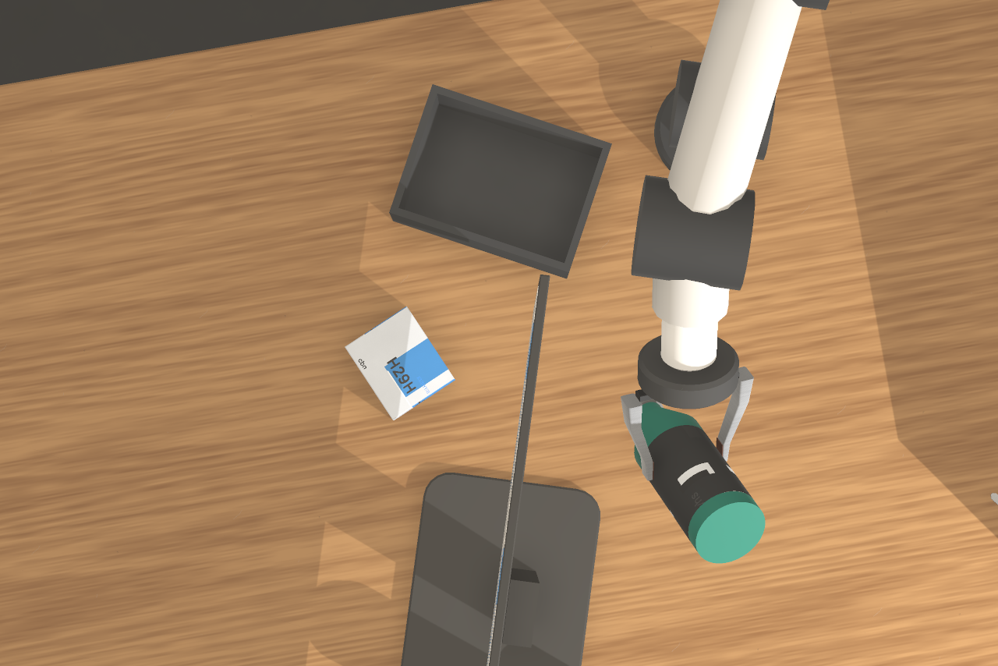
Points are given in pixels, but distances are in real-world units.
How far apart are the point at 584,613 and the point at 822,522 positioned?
0.244m

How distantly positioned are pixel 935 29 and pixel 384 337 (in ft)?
1.994

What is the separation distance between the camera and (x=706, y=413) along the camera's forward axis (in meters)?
2.581

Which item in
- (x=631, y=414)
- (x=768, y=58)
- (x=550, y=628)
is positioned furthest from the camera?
(x=550, y=628)

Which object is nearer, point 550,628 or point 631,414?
point 631,414

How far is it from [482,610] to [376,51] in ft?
1.789

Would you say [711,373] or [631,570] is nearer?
[711,373]

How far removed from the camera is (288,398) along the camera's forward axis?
2.582m

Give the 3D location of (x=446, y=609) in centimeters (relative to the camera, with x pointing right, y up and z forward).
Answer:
(-5.0, -26.3, 256.2)

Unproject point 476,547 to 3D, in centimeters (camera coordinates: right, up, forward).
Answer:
(-2.1, -20.4, 256.5)

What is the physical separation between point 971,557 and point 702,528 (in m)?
0.502

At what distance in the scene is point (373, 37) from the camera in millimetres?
2599

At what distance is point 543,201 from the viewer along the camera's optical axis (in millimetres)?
2588

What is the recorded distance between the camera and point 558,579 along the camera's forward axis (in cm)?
256.3

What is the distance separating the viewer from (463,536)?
8.417 ft

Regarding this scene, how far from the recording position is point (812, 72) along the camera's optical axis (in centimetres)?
259.7

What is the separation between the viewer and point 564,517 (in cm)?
256.6
